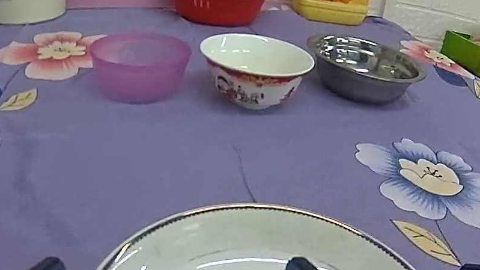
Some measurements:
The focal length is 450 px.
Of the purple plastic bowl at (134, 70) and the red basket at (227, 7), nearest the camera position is the purple plastic bowl.
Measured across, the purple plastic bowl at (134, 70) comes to 9 centimetres.
